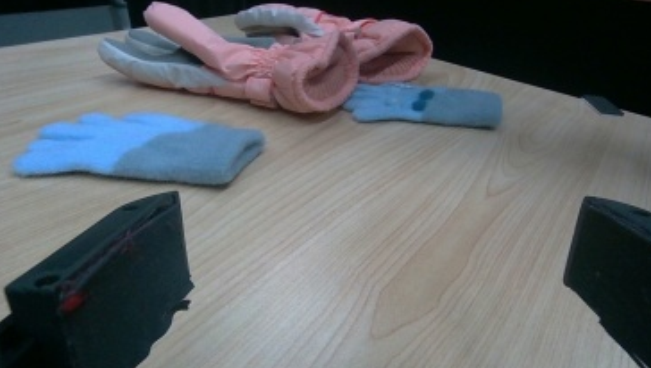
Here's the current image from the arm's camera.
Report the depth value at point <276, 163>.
roughly 24.9 centimeters
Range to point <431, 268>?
roughly 17.8 centimeters
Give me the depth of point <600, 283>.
roughly 7.7 centimeters
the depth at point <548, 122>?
roughly 33.0 centimeters
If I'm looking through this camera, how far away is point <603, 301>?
roughly 7.6 centimeters
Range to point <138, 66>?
roughly 32.4 centimeters
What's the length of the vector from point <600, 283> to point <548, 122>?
roughly 29.8 centimeters
